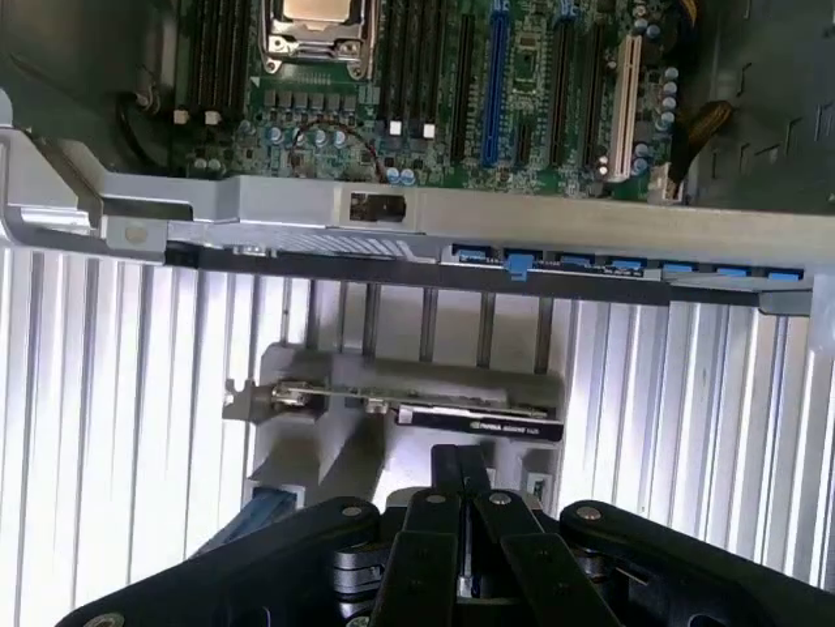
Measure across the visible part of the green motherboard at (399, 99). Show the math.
Physical size ≈ 31.7 cm
Endpoints: (178, 99), (675, 99)
Size in the image = 675 − 178 = 497 px
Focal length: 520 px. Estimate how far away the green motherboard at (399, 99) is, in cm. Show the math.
Distance = focal length × physical size ÷ size in the image = 520 × 31.7 ÷ 497 = 33.2 cm
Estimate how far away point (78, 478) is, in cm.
36.9
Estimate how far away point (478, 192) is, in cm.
17.9
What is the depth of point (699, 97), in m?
0.307
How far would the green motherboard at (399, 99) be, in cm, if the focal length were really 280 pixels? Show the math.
Distance = focal length × physical size ÷ size in the image = 280 × 31.7 ÷ 497 = 17.9 cm
